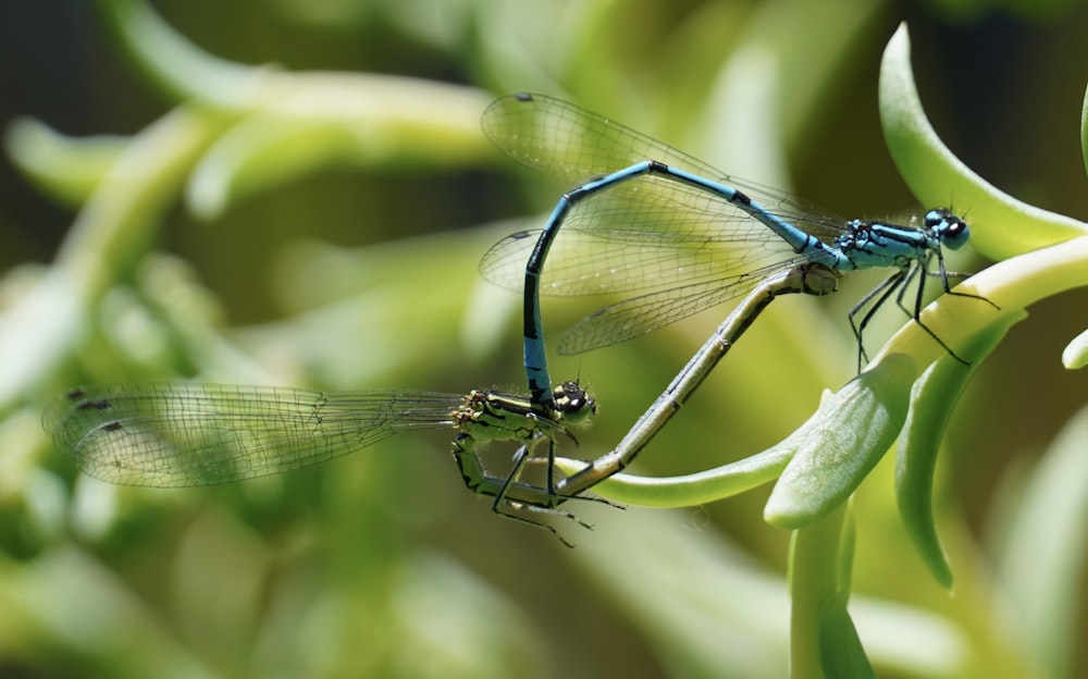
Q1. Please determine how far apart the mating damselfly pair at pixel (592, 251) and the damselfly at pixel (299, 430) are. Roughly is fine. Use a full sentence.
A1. The 3D distance between the mating damselfly pair at pixel (592, 251) and the damselfly at pixel (299, 430) comes to 2 centimetres.

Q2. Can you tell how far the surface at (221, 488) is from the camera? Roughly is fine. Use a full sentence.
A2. The z-distance from the camera to the surface at (221, 488) is 9 centimetres.

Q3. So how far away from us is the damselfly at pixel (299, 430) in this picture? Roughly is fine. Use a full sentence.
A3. The damselfly at pixel (299, 430) sits 9 centimetres from the camera.

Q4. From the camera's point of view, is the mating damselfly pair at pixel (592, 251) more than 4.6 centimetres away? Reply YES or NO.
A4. YES.

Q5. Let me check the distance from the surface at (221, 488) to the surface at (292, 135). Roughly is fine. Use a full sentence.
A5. The distance separating the surface at (221, 488) and the surface at (292, 135) is roughly 2 centimetres.

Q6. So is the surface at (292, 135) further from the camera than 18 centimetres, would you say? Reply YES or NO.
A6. NO.

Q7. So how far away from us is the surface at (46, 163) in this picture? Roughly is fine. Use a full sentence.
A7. The picture puts the surface at (46, 163) at a depth of 10 centimetres.

